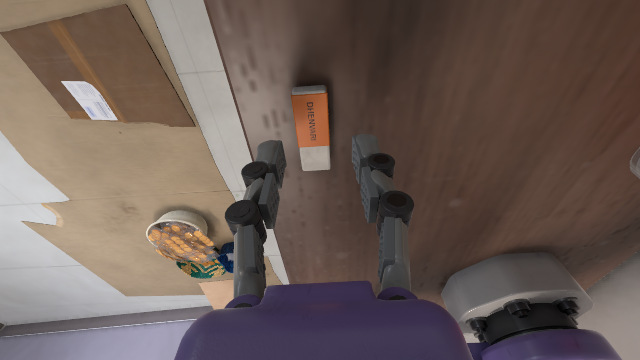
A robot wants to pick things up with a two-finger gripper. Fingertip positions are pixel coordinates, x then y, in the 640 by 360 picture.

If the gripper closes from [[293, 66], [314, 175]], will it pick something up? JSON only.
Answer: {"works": true}

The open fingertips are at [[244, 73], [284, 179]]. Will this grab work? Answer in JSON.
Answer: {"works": false, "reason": "misses"}

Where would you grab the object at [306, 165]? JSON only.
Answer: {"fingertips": [[282, 130], [344, 126]]}

